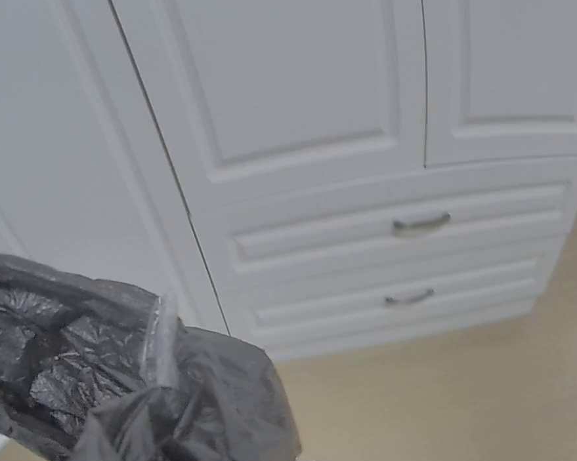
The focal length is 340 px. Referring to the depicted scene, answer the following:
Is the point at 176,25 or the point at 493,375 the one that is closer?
the point at 176,25

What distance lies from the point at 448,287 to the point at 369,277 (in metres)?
0.199

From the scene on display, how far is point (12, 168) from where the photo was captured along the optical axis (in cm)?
44.2

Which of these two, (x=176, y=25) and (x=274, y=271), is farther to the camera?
(x=274, y=271)

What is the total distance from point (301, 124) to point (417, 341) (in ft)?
1.982

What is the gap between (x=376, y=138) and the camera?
54.4 centimetres

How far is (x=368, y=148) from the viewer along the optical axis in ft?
1.804

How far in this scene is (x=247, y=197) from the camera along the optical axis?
55.8 centimetres

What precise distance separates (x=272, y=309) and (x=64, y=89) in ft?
1.795

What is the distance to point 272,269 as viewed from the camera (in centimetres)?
64.3

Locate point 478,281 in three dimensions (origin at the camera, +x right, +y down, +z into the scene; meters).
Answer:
(0.431, 0.095, 0.745)

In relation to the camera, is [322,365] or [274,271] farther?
[322,365]

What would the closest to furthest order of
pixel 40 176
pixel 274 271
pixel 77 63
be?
pixel 77 63, pixel 40 176, pixel 274 271

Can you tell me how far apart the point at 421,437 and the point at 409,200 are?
46.3cm

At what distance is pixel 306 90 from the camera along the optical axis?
0.489 metres

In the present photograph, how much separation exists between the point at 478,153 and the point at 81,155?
0.643 metres

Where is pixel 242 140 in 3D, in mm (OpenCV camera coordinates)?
(-64, -134, 510)

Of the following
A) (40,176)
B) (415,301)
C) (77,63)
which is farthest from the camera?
(415,301)

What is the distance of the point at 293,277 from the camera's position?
662 mm

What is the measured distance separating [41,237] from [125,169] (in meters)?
0.218

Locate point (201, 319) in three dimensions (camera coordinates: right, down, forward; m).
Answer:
(-0.180, 0.183, 0.682)

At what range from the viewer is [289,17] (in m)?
0.433

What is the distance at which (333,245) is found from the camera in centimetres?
63.3
